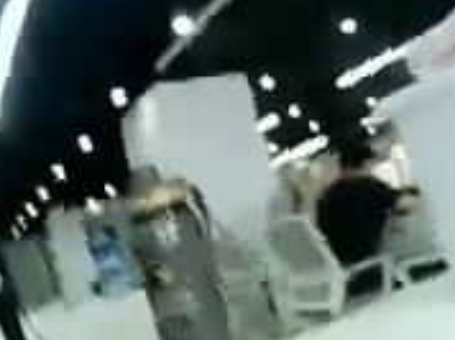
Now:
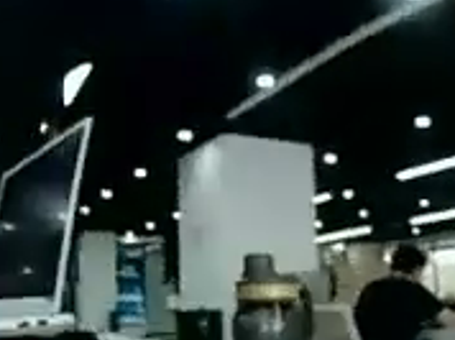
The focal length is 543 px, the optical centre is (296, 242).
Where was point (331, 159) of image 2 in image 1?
[267, 84]
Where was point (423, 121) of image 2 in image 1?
[348, 25]
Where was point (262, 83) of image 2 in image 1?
[179, 28]
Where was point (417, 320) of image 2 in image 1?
[382, 212]
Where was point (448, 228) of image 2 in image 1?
hidden
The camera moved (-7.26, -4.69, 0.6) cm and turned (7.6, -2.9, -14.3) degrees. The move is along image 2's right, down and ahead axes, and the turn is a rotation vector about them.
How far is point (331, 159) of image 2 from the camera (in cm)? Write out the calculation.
In image 1: (267, 84)
Lens distortion: small
Corrected for the turn = (267, 84) rotated by (-7.6, 2.9, 14.3) degrees = (325, 160)
Parallax in x = 325 − 331 = -6 px, too small to triangulate
Depth ≈ 583.4 cm
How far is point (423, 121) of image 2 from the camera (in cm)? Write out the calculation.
In image 1: (348, 25)
Lens distortion: too large to triangulate
Depth ≈ 516.4 cm
